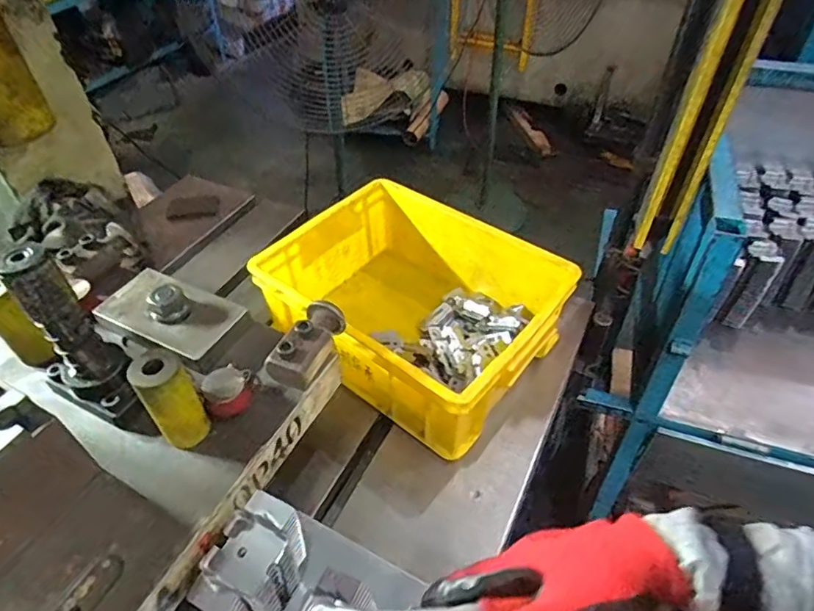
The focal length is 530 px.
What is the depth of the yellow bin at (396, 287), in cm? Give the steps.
Edges: (251, 257), (483, 428)
True span ≈ 38.0 cm
Span in the image = √((483 - 251)² + (428 - 257)²) = 288 px
Depth = focal length × true span / span in the image = 530 × 38.0 / 288 = 69.9 cm
